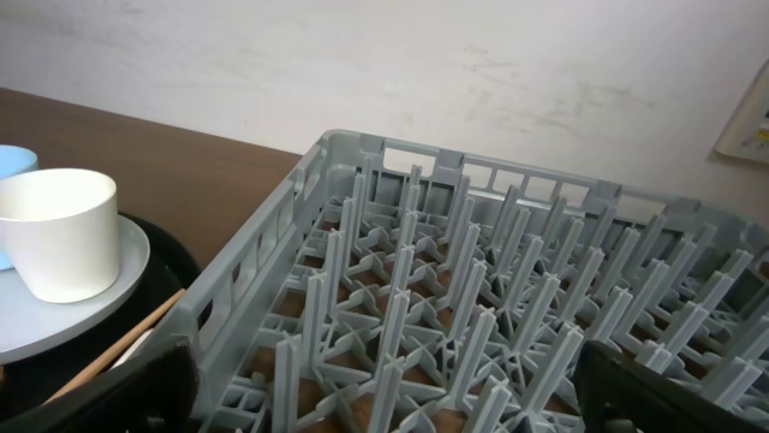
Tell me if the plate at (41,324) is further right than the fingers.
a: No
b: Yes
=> a
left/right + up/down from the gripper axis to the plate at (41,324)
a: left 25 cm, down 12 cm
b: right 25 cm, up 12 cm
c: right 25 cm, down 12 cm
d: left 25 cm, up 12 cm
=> a
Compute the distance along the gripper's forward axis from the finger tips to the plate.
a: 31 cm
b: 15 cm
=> b
